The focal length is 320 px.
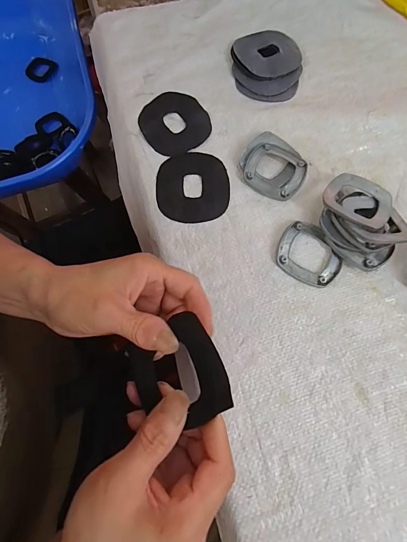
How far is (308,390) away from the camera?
30.3cm

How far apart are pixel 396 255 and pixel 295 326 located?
4.86 inches

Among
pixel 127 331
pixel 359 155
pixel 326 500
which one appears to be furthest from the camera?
pixel 359 155

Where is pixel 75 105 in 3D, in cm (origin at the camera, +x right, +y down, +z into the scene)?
(-27.2, -36.0, 62.2)

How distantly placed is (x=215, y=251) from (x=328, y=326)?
124 mm

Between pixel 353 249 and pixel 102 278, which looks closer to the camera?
pixel 102 278

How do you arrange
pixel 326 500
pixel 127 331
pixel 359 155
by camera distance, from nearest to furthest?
1. pixel 127 331
2. pixel 326 500
3. pixel 359 155

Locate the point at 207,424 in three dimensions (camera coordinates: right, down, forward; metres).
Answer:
(0.002, 0.088, 0.218)

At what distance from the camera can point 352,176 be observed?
31.9 cm

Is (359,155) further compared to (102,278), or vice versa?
(359,155)

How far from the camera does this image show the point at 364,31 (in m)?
0.378

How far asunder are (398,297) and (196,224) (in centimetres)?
20.4

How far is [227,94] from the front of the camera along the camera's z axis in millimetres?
358

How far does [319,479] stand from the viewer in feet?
0.956

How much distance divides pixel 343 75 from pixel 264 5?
157 millimetres

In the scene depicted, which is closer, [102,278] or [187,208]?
[102,278]

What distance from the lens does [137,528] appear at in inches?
7.68

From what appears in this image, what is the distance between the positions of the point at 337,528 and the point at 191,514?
15.2 cm

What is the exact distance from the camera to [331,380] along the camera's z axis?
0.304m

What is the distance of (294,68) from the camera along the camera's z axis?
36.3 cm

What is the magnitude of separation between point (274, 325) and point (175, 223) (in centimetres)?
13.7

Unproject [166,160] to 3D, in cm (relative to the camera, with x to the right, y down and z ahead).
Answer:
(-4.2, -12.7, 33.9)

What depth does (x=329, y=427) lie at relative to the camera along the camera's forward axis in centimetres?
29.8
